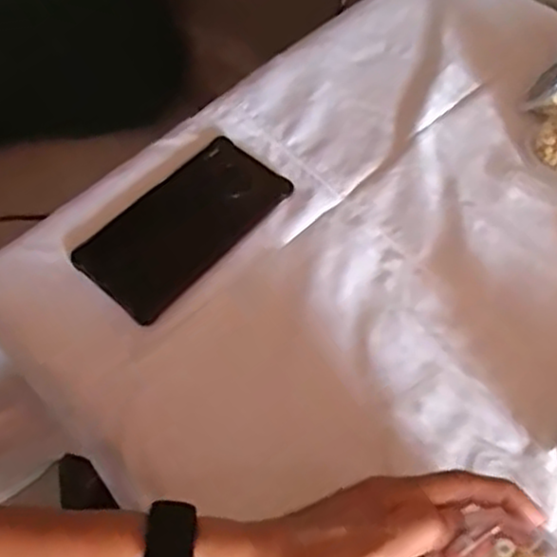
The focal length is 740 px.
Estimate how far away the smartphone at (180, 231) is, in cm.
52.9
